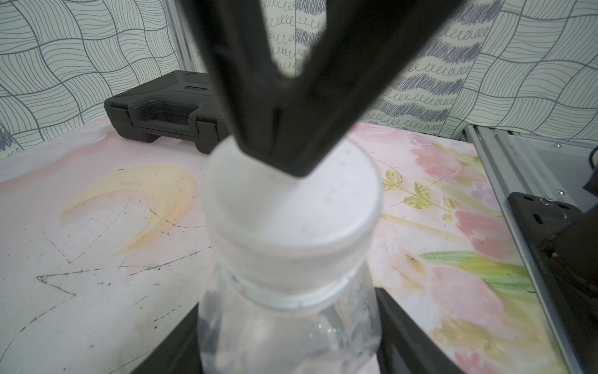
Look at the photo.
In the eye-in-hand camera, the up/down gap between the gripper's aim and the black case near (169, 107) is 0.03 m up.
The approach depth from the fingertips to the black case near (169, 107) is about 0.31 m.
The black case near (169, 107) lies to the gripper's left.
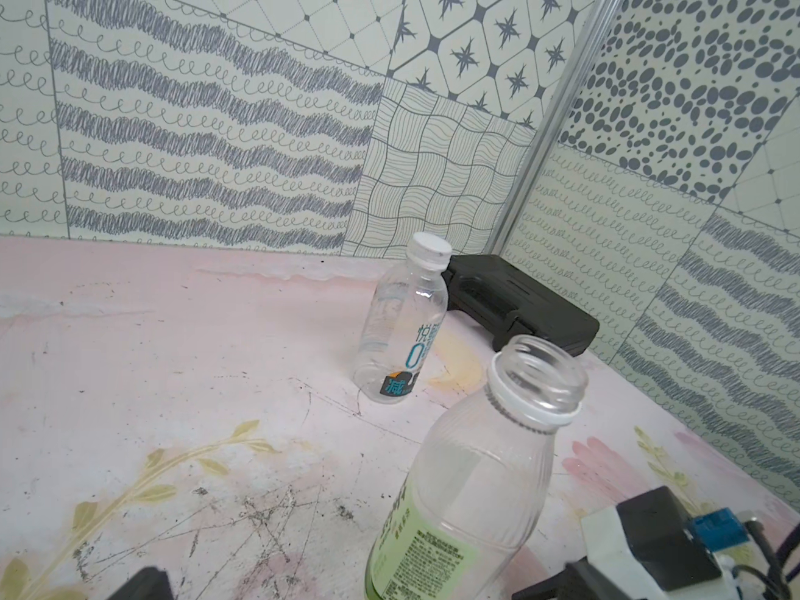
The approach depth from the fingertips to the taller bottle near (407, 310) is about 0.30 m.
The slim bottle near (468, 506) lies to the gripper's right.
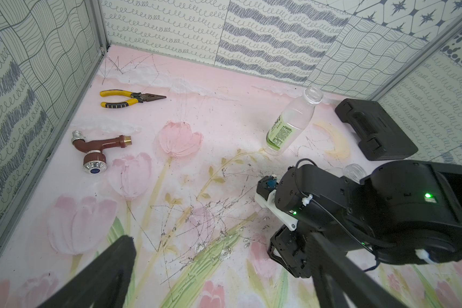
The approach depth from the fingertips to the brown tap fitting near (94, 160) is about 0.23 m.
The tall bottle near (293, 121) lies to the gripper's right.
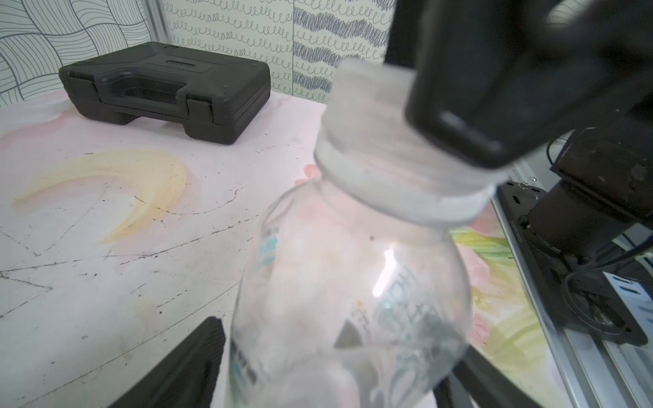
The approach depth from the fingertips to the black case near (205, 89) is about 0.27 m.
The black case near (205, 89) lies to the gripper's left.
